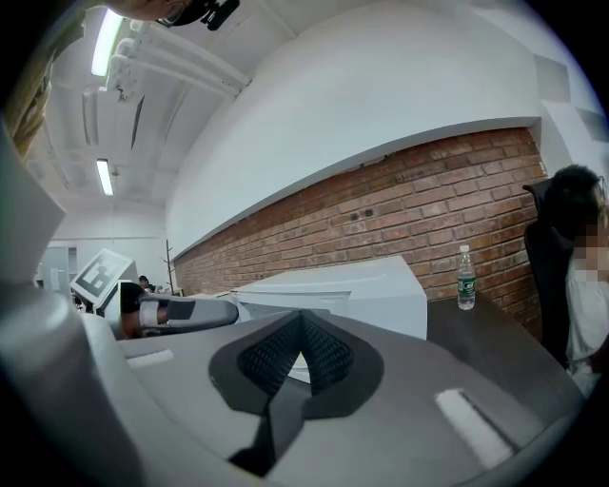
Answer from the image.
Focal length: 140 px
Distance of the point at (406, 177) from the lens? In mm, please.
528
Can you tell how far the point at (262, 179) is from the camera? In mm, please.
804
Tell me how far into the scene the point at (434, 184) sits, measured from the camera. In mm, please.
468
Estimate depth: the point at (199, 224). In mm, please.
1363
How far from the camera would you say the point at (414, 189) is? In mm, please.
517
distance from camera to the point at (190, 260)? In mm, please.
1979
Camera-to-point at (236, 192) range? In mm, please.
950
